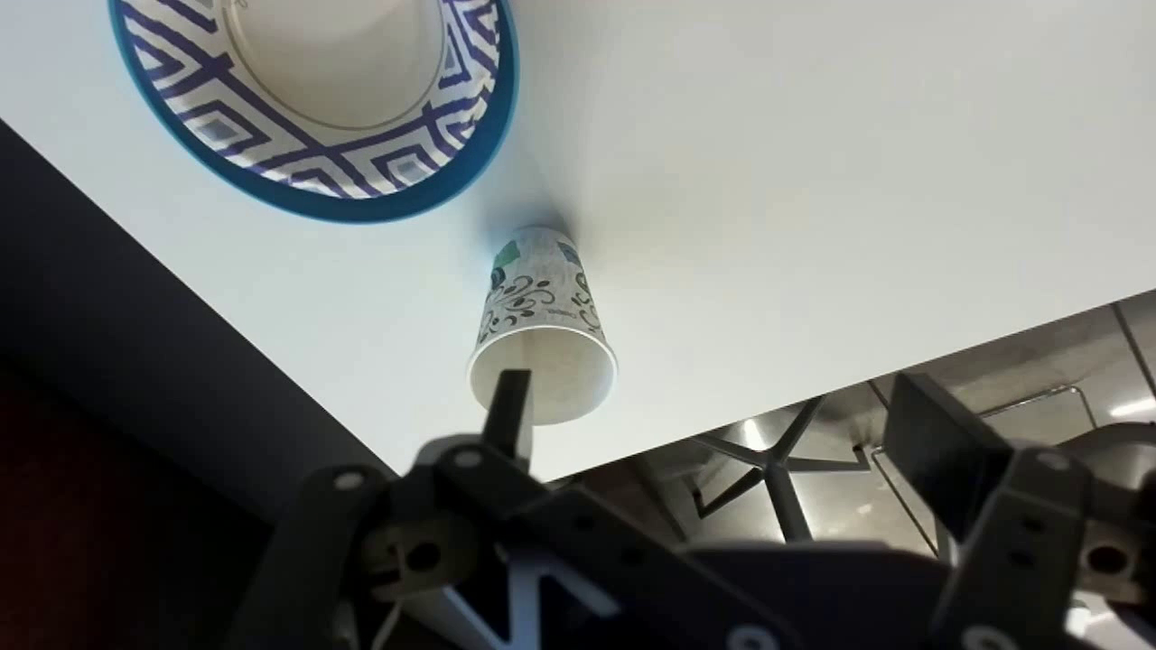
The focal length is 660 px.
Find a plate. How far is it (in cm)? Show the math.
Pixel: (334, 100)
Edge pixels: (153, 111), (509, 111)
Size in pixels = 509 - 153 = 356 px
True size ≈ 16.4 cm
Distance from the camera = focal length * true size / size in pixels = 660 * 16.4 / 356 = 30.4 cm
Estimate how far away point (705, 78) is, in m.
0.389
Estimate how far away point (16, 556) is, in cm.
80.1
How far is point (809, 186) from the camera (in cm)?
44.7
